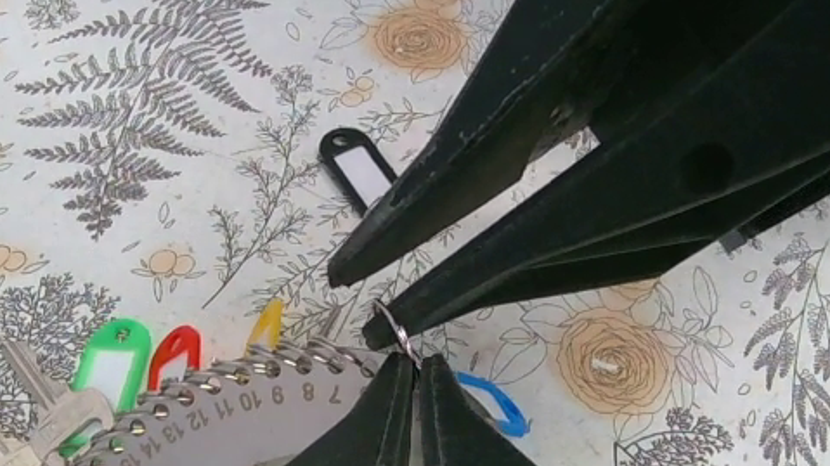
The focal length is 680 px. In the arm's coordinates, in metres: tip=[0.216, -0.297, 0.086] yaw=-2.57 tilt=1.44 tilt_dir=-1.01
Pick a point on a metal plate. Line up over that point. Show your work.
Metal plate: pixel (219, 399)
Going straight down, the gripper lands at: (413, 366)
Offset right in the image ≈ -0.046 m
Offset up in the image ≈ 0.000 m
Image right, in the arm's axes = (cos(yaw), sin(yaw)) = (cos(-2.57), sin(-2.57)) = (-0.841, -0.541)
Image up, in the arm's axes = (-sin(yaw), cos(yaw)) = (0.541, -0.841)
Move = offset right × image right + offset up × image up = -0.046 × (-0.841, -0.541) + 0.000 × (0.541, -0.841) = (0.039, 0.025) m
Goal = tip + move = (0.216, -0.297) + (0.039, 0.025) = (0.255, -0.272) m
Length of the move = √(0.039² + 0.025²) = 0.046 m
Lined up before moving (within 0.02 m)? 0.046 ≥ 0.02, so no
